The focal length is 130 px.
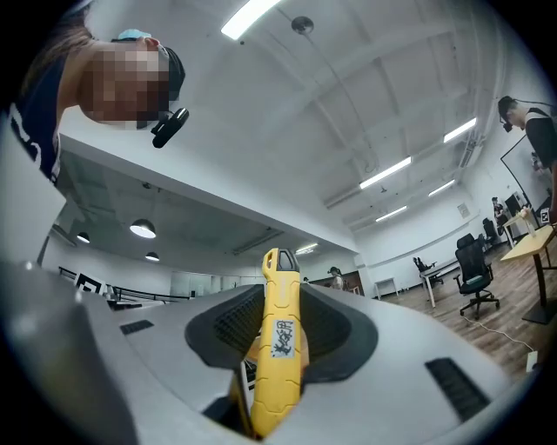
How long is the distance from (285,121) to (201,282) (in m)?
5.907

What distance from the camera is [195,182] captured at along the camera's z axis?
3.838ft

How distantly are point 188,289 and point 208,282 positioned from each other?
861 mm

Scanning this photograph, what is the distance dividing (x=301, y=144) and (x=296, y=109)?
0.674 meters

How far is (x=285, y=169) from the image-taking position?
106.91 inches

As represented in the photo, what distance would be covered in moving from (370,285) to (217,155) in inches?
235.75

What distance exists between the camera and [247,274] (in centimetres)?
549.0

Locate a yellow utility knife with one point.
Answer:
(281, 348)

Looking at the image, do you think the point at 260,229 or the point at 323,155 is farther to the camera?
the point at 260,229

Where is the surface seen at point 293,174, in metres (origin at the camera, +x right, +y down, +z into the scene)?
(0.318, -1.067, 2.883)

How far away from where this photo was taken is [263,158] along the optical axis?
227.7 cm

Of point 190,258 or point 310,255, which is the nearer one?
point 190,258

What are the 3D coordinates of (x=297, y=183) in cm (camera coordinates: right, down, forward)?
(39.1, -83.7, 286.8)

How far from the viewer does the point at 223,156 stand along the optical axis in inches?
62.19

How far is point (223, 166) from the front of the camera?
1.525m

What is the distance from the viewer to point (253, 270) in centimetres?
573.0

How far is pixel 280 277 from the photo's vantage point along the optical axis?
0.103 m

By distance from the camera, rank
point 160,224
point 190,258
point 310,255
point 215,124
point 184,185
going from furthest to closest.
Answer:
point 310,255 → point 190,258 → point 160,224 → point 215,124 → point 184,185
